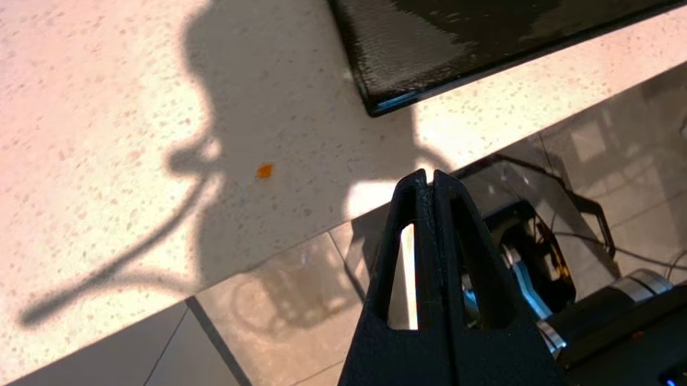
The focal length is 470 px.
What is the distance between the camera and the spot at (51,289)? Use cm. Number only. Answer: 29.4
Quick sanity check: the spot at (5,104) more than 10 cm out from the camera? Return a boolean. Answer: True
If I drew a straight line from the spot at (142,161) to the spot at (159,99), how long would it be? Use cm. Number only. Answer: 3.7
